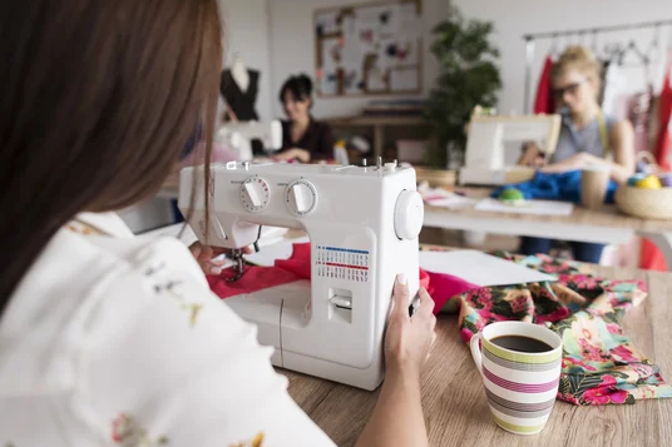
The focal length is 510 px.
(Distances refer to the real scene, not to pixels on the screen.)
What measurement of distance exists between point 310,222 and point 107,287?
0.45 m

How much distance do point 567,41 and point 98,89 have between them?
13.3ft

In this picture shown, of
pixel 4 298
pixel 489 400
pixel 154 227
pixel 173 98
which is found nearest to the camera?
pixel 4 298

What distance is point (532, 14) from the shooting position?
146 inches

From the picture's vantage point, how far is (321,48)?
5192mm

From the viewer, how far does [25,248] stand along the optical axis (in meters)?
0.39

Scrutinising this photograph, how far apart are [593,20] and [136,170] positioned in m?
3.96

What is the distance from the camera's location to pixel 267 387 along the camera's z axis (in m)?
0.44

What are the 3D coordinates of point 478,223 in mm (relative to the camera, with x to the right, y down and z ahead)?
(525, -1, 1880)

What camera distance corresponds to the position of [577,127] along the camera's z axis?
2.81 metres

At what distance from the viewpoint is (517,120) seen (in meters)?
2.33

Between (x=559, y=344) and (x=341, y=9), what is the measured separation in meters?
4.89

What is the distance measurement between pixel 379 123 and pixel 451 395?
411 centimetres

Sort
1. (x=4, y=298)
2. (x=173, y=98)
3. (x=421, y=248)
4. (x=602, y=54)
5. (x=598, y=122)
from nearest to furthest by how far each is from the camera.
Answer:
(x=4, y=298) → (x=173, y=98) → (x=421, y=248) → (x=598, y=122) → (x=602, y=54)

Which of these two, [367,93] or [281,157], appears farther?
[367,93]

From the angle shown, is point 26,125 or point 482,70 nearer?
point 26,125

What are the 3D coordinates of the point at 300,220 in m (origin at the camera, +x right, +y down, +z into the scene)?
(-0.06, 0.00, 0.82)

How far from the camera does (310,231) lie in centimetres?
82

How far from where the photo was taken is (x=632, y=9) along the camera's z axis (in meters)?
3.48

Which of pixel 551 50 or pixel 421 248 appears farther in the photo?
pixel 551 50

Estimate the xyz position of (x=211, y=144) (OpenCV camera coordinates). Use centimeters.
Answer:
(-15, -9, 60)

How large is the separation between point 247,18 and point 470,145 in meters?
3.58

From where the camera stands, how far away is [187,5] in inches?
18.0
